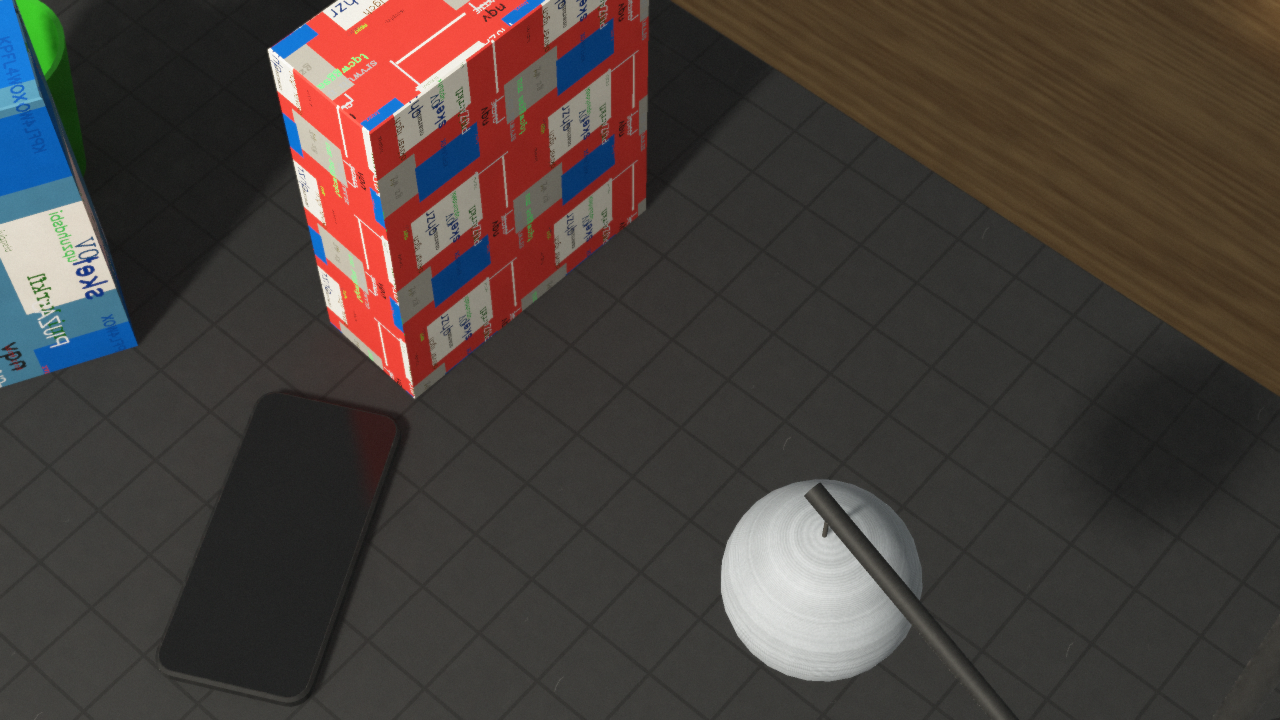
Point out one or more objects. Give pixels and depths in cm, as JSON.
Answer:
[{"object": "box", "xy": [460, 160], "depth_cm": 88.0}]

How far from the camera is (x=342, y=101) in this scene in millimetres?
821

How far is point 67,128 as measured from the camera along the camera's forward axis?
40.04 inches

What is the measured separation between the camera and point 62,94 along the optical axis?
3.266ft

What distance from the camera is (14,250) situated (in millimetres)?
914

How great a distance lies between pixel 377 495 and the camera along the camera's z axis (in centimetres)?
95.6

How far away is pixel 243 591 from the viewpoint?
92.8cm

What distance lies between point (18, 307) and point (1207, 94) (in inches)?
61.34

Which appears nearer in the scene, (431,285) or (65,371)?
(431,285)

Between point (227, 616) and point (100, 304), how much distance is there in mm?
167

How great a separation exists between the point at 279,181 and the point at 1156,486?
47.4cm

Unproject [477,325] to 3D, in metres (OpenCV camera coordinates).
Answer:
(-0.080, -0.017, 0.991)

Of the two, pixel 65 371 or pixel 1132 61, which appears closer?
pixel 65 371

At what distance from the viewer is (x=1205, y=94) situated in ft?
7.173

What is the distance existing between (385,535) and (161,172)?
0.251 meters

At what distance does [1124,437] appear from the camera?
0.983m

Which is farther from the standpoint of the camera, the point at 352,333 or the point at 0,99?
the point at 352,333

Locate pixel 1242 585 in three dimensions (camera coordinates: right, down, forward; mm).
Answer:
(281, 105, 941)
